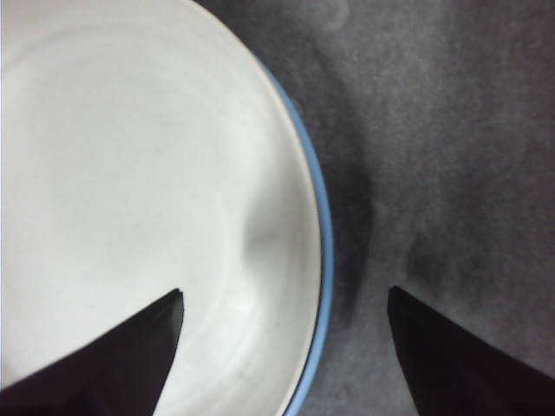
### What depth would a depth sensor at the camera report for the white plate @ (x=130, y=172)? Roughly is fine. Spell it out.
eighteen centimetres

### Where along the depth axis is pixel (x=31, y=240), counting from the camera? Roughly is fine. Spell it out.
nineteen centimetres

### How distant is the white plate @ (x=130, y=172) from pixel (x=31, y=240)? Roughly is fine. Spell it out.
six centimetres

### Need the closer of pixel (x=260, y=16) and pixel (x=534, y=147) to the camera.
pixel (x=534, y=147)

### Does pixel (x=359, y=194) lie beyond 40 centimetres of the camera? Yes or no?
no

